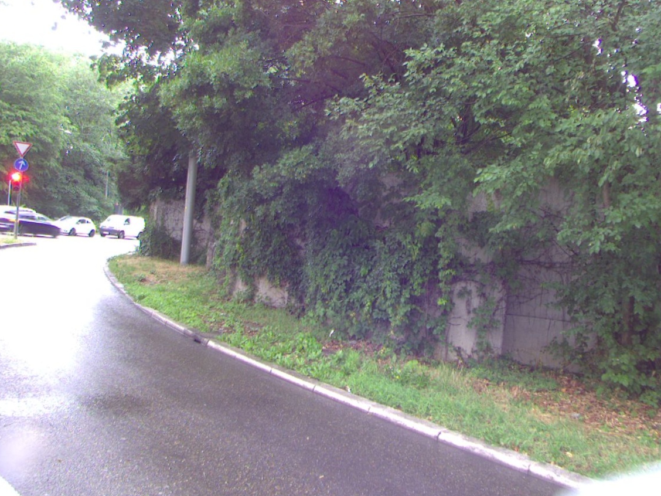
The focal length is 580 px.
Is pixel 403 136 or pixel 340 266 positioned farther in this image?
pixel 340 266

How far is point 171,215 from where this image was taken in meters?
25.3

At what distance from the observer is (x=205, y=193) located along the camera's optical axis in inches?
990

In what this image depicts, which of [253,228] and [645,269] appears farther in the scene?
[253,228]

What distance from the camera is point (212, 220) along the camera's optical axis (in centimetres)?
2161

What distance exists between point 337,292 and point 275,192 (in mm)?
2007

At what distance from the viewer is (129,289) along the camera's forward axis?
15226mm

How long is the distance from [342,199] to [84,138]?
2447 inches

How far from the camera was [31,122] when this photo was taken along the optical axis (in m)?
56.5

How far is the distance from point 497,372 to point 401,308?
1.70 m

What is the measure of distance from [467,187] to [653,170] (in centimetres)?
239

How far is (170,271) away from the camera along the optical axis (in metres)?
19.6

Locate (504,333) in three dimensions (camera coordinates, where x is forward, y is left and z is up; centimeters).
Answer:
(944, -288, -137)

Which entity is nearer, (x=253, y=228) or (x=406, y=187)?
(x=406, y=187)

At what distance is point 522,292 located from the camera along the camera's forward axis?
998 centimetres

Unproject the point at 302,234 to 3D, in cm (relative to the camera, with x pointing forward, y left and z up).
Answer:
(1337, 63, 31)

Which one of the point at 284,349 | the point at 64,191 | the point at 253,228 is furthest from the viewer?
the point at 64,191

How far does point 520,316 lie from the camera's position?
33.0ft

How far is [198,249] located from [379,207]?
53.7ft

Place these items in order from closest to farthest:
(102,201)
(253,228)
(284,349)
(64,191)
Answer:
(284,349), (253,228), (64,191), (102,201)

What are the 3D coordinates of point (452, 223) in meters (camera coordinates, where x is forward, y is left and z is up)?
(7.72, -1.63, 0.32)

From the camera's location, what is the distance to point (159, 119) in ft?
70.5

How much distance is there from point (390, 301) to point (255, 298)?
5672 millimetres
